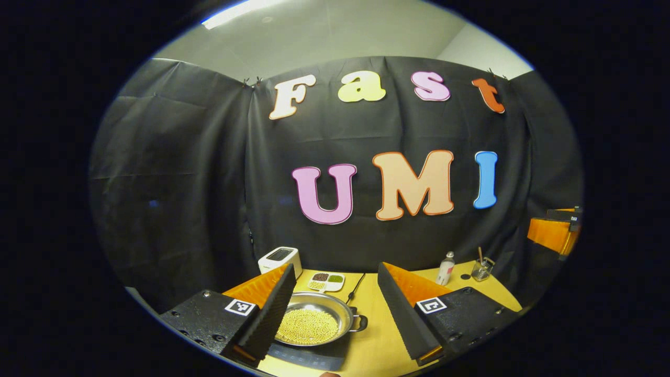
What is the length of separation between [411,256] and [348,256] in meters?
0.29

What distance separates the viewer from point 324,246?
2.467 ft

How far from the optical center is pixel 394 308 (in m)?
0.09

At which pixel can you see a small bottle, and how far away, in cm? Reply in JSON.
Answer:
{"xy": [445, 268], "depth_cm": 45.9}

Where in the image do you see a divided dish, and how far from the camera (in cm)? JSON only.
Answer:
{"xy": [327, 281], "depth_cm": 64.6}

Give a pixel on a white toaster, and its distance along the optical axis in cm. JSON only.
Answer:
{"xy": [280, 259], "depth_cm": 62.0}

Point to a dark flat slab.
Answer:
[309,357]

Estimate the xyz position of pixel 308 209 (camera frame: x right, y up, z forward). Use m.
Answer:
(-0.130, -0.091, 0.768)

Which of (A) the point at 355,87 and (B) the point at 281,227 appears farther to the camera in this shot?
(B) the point at 281,227

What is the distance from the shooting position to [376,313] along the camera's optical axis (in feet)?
1.36

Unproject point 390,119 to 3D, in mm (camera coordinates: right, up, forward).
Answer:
(232, 346, 620)

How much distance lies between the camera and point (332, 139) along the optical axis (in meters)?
0.71

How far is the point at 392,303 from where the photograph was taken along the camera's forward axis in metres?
0.09

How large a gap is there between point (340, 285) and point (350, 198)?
43.4 cm

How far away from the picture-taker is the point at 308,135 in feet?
2.46

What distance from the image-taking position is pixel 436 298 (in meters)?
0.07

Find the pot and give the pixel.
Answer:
[313,318]

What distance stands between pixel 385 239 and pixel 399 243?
68mm

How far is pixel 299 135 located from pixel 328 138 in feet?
0.51

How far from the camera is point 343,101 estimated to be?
26.77 inches

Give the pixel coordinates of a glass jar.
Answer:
(481, 269)

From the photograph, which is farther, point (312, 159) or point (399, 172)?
point (312, 159)
